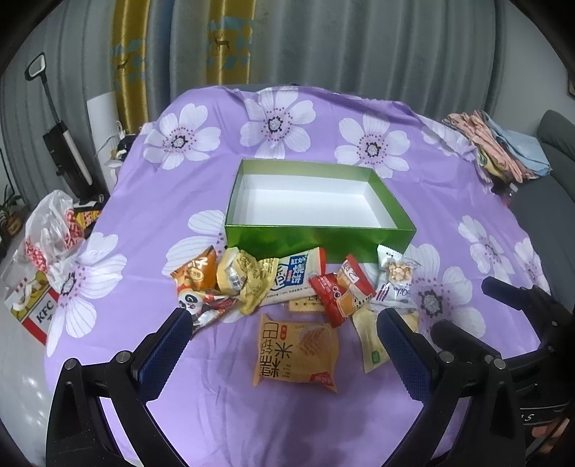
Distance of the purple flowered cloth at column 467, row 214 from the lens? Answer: 481 mm.
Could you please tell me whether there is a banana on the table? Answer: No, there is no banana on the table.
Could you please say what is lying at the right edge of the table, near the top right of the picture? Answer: It is a bunched-up pile of cloth in peach and blue-grey tones.
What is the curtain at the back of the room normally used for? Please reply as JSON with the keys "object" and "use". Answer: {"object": "curtain", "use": "covering a window or opening to block light and give privacy"}
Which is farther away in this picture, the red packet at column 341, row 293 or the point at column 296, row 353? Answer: The red packet.
